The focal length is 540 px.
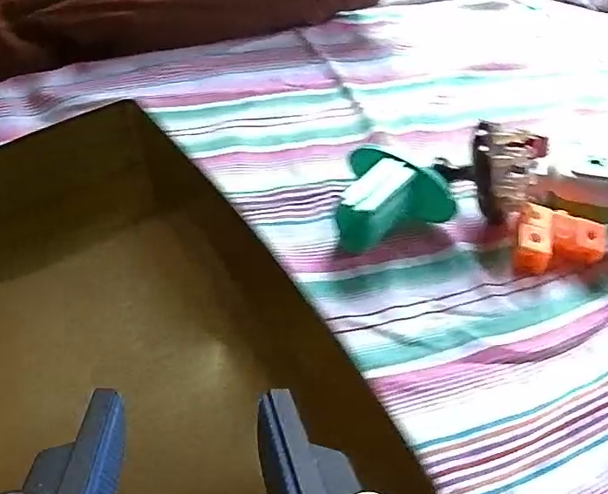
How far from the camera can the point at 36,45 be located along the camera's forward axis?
42.9cm

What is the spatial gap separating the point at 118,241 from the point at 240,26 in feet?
0.869

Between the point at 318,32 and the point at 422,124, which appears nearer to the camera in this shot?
the point at 422,124

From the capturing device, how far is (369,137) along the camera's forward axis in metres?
0.378

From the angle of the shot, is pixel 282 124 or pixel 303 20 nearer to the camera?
pixel 282 124

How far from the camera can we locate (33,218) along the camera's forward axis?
0.302m

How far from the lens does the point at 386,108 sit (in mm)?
406

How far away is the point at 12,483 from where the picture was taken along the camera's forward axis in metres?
0.195

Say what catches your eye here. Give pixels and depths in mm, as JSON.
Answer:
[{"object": "gold tray", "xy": [116, 281], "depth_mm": 273}]

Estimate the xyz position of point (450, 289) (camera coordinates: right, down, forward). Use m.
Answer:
(0.082, 0.023, 0.288)

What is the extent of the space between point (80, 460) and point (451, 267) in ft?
0.828

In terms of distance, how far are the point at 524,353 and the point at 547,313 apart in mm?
35

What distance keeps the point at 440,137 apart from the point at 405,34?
0.171 meters

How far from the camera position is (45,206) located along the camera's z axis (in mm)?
305

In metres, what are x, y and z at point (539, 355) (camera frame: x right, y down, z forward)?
(0.127, 0.055, 0.261)

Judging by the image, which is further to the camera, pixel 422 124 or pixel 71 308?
pixel 422 124

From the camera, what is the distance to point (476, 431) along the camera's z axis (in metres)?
0.228

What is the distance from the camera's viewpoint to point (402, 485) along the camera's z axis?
0.570 ft
